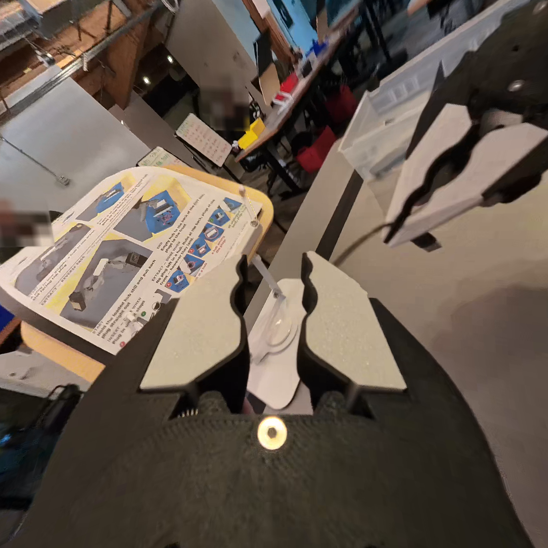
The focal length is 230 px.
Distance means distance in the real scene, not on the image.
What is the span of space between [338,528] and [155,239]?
36.6 cm

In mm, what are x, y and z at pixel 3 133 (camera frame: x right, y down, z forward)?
(-3540, -1844, 3010)

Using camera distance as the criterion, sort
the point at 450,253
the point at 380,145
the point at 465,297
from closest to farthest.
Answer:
the point at 465,297
the point at 450,253
the point at 380,145

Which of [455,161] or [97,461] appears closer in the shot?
[97,461]

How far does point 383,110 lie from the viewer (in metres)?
0.549

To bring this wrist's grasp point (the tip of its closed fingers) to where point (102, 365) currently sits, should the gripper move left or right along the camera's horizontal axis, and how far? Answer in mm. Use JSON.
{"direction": "left", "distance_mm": 203}

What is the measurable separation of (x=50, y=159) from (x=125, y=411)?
15.837ft

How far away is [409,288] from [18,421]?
5609mm

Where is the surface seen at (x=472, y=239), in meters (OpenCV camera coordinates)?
(0.253, -0.044, 0.292)

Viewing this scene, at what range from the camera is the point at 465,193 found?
15.1 centimetres

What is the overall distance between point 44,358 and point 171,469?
4.133m

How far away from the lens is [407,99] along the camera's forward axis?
0.512 meters

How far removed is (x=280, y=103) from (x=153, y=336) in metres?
2.795

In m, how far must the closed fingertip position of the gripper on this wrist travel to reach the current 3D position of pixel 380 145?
0.412

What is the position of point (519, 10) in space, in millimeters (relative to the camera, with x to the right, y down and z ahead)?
(146, -157, 137)

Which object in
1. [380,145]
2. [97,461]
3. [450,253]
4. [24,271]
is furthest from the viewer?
[380,145]

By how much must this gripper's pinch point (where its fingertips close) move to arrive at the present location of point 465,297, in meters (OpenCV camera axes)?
(0.218, 0.037, 0.119)

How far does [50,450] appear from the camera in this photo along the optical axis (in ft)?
10.614

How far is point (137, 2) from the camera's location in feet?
12.487

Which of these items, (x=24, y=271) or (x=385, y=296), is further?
(x=24, y=271)

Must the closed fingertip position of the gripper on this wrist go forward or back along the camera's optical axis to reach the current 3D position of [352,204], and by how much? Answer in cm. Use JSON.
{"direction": "forward", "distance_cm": 36.2}

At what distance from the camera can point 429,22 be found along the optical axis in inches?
115.69

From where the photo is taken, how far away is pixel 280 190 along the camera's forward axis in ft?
10.180

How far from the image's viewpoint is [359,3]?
2.946m

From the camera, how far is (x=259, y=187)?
393.8 cm

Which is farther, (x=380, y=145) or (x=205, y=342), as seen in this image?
(x=380, y=145)

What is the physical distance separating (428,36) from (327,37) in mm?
1189
